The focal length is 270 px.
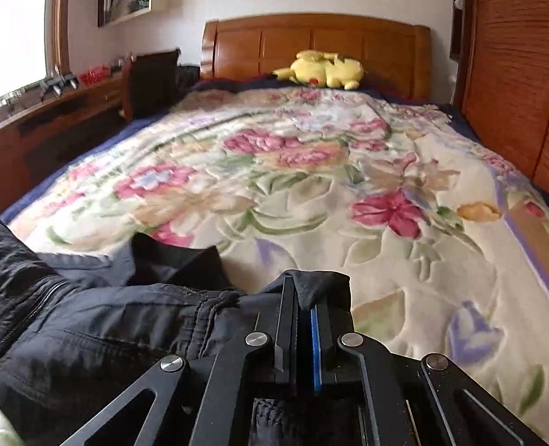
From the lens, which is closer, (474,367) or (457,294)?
(474,367)

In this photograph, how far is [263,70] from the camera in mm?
1464

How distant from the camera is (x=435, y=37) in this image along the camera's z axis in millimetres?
1140

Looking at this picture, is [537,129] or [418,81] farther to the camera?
[418,81]

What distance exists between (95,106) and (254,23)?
3.510 ft

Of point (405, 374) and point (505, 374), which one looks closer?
point (405, 374)

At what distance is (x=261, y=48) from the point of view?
1.409 metres

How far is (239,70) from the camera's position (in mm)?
1496

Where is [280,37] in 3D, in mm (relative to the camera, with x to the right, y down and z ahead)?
(5, -1084, 1360)

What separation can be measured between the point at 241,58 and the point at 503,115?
4.684 feet

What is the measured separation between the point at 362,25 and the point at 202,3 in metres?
1.050

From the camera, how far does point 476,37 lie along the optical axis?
71.2 cm

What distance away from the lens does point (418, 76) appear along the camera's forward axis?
126.7 cm

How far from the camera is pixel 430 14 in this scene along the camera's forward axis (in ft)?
3.511

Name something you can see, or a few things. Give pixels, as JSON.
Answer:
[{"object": "black cloth", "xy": [136, 322]}]

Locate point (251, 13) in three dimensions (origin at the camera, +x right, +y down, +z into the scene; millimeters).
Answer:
(-188, -1291, 1358)

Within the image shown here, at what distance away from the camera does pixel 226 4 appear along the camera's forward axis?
134.7 centimetres

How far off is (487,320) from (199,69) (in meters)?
1.883
